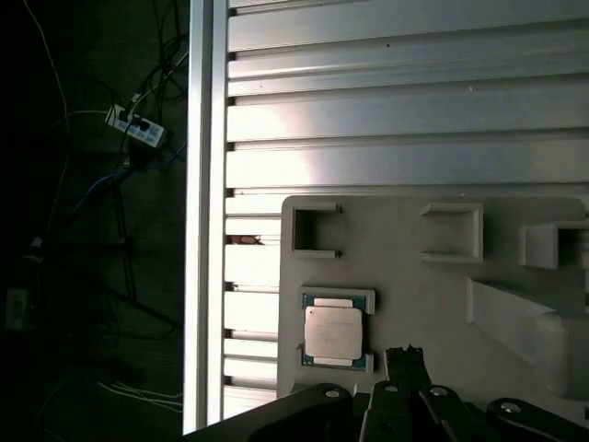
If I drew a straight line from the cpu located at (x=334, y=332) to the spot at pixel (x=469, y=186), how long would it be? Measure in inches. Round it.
roughly 6 in

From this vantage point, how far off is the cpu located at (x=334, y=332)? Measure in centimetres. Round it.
27 cm.

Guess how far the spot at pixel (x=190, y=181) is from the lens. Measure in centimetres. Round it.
Looks like 32 cm.

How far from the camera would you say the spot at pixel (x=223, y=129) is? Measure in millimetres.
313 mm or so.

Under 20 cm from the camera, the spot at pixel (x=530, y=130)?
No

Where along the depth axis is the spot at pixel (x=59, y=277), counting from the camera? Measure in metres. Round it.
Somewhere near 1.34 m.

